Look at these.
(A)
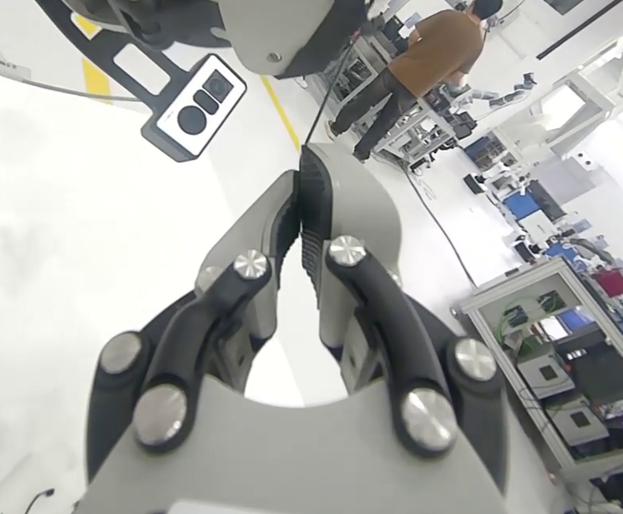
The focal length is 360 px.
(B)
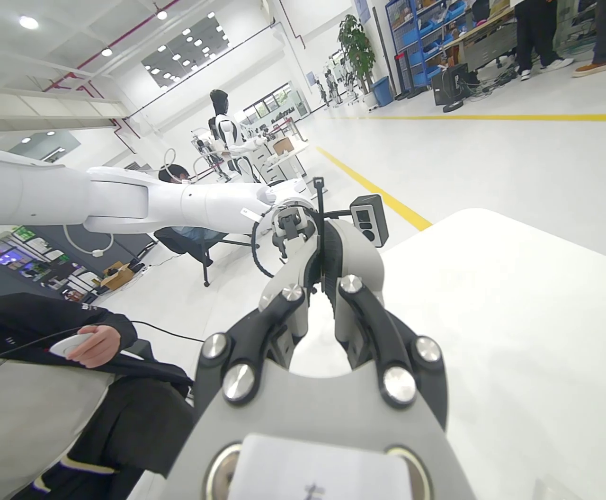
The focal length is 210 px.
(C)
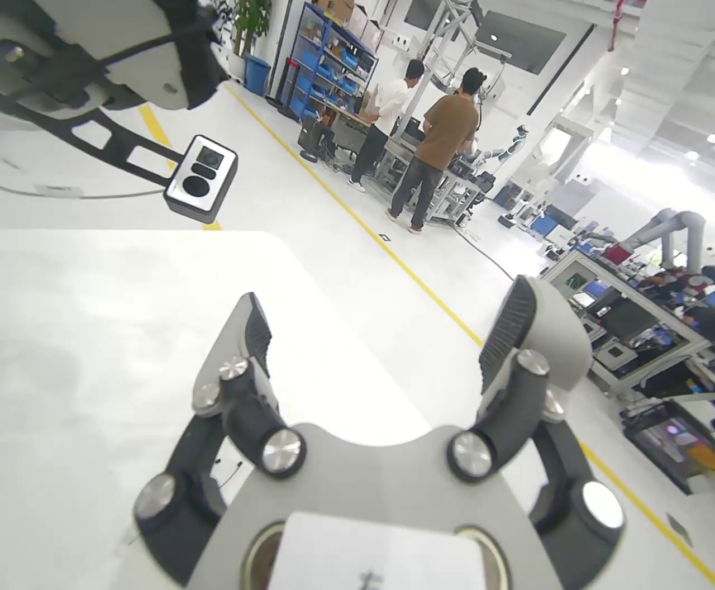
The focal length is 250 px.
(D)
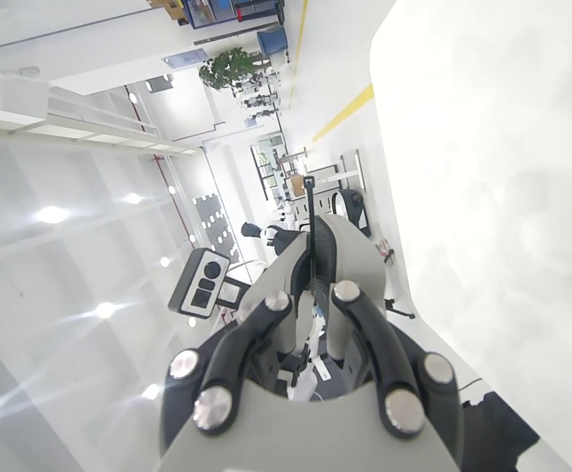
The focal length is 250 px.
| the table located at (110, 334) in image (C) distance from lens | 0.32 m |
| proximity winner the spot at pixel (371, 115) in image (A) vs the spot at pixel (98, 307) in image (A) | the spot at pixel (98, 307) in image (A) |
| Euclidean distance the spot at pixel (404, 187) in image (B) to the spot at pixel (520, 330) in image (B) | 1.85 m |
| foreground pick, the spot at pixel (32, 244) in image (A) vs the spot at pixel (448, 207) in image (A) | the spot at pixel (32, 244) in image (A) |
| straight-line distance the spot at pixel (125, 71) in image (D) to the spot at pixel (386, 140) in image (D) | 5.73 m |
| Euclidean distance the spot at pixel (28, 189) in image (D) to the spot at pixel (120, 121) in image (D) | 2.67 m |
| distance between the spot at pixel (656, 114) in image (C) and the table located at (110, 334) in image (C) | 7.25 m |
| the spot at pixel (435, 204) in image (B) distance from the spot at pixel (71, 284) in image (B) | 5.66 m |
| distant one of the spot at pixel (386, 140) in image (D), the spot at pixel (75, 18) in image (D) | the spot at pixel (75, 18) in image (D) |
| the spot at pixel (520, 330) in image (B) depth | 0.31 m |
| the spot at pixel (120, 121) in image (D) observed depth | 5.88 m |
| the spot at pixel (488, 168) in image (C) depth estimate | 4.34 m |
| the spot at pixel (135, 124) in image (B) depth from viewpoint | 5.37 m |
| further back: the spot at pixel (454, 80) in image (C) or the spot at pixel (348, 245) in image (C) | the spot at pixel (454, 80) in image (C) |
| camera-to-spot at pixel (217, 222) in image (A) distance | 0.57 m |
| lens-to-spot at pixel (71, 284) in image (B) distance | 3.62 m |
